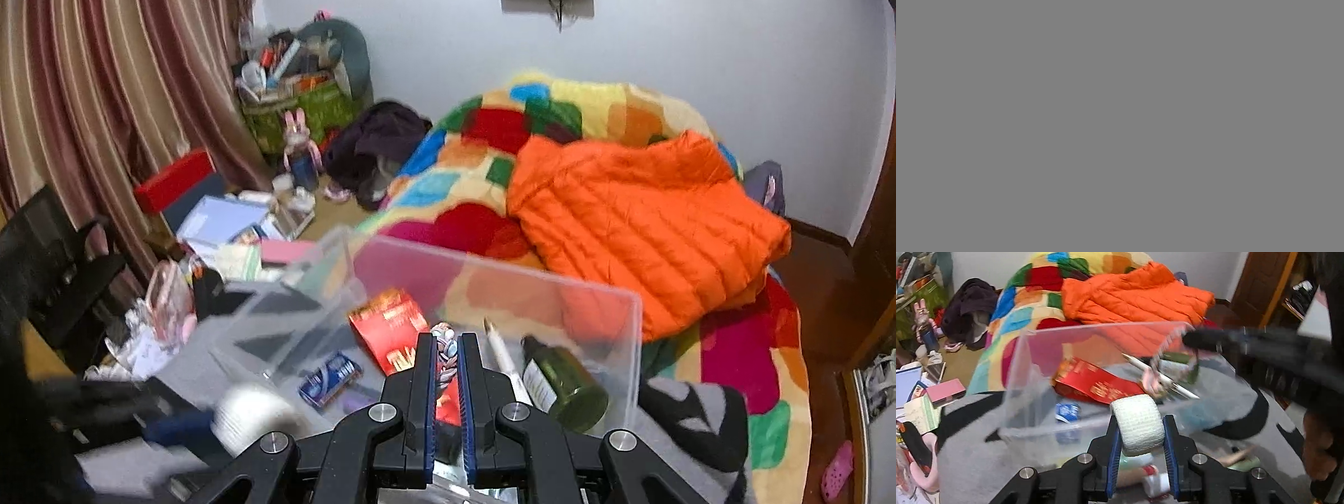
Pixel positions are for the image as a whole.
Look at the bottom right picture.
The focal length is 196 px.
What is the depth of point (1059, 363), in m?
0.273
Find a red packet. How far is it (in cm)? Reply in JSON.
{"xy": [1092, 383], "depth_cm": 25.0}
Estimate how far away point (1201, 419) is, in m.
0.210
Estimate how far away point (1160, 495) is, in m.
0.167
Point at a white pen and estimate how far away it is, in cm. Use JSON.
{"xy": [1162, 378], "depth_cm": 27.9}
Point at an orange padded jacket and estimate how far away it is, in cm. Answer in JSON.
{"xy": [1136, 297], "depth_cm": 55.2}
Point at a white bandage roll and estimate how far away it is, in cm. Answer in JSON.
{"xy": [1140, 424], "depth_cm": 10.4}
